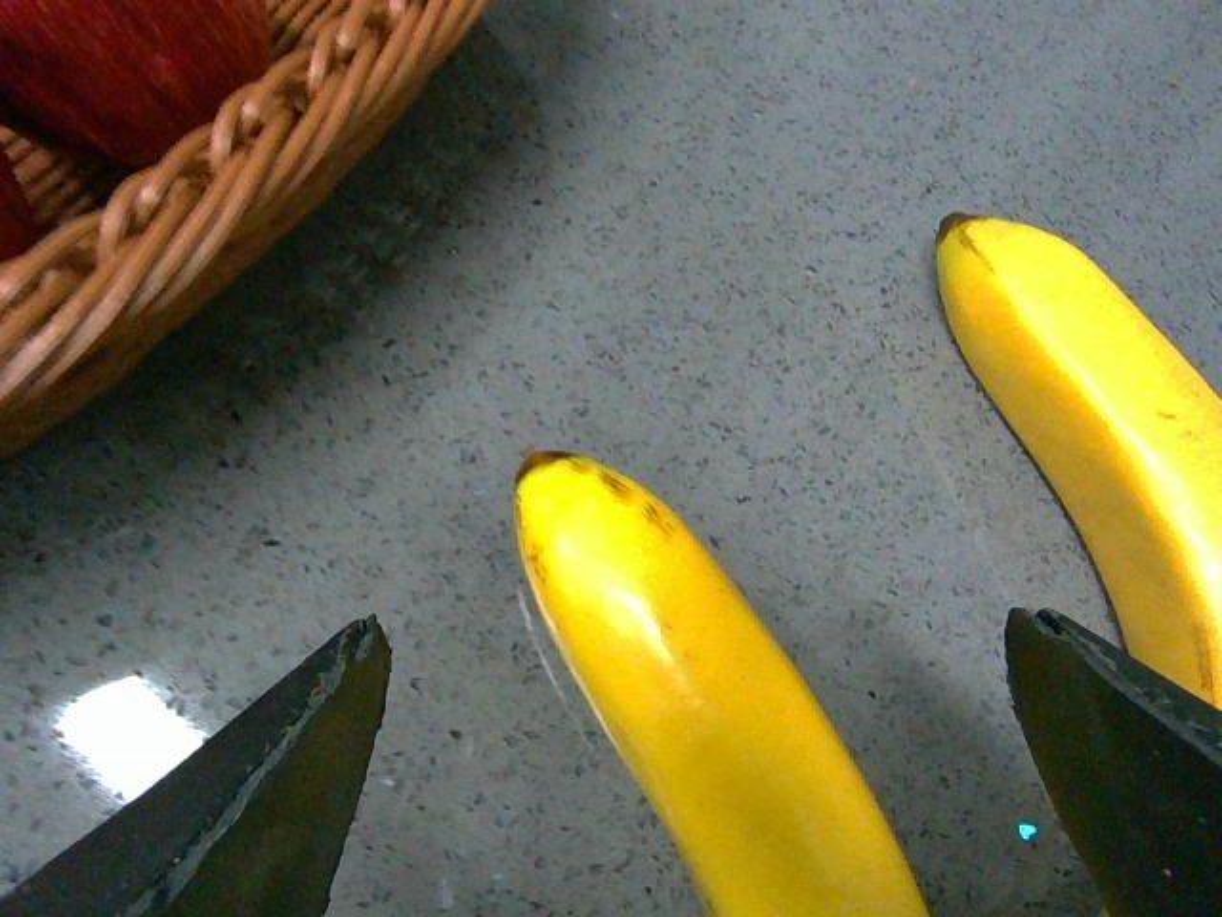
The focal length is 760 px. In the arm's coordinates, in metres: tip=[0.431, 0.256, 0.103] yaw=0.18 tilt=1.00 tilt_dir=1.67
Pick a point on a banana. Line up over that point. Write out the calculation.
Banana: pixel (711, 717)
Spot straight below the gripper: (621, 698)
Offset right in the image: about 0.016 m
Offset up in the image: about -0.003 m
Image right, in the arm's axes = (cos(yaw), sin(yaw)) = (cos(0.18), sin(0.18)) = (0.984, 0.179)
Image up, in the arm's axes = (-sin(yaw), cos(yaw)) = (-0.179, 0.984)
Move = offset right * image right + offset up * image up = 0.016 * (0.984, 0.179) + (-0.003) * (-0.179, 0.984) = (0.016, 0.000) m
New position = tip + move = (0.431, 0.256) + (0.016, 0.000) = (0.447, 0.256) m
Length of the move = sqrt(0.016^2 + 0.000^2) = 0.016 m
Already lined up (within 0.02 m)? 0.016 < 0.02, so yes
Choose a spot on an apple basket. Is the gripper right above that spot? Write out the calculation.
Apple basket: pixel (142, 247)
Spot straight below the gripper: (621, 698)
Offset right in the image: about -0.088 m
Offset up in the image: about 0.065 m
Image right, in the arm's axes = (cos(yaw), sin(yaw)) = (cos(0.18), sin(0.18)) = (0.984, 0.179)
Image up, in the arm's axes = (-sin(yaw), cos(yaw)) = (-0.179, 0.984)
Move = offset right * image right + offset up * image up = -0.088 * (0.984, 0.179) + 0.065 * (-0.179, 0.984) = (-0.098, 0.048) m
New position = tip + move = (0.431, 0.256) + (-0.098, 0.048) = (0.333, 0.304) m
Length of the move = sqrt((-0.098)^2 + 0.048^2) = 0.109 m
Lined up (within 0.02 m)? 0.109 >= 0.02, so no
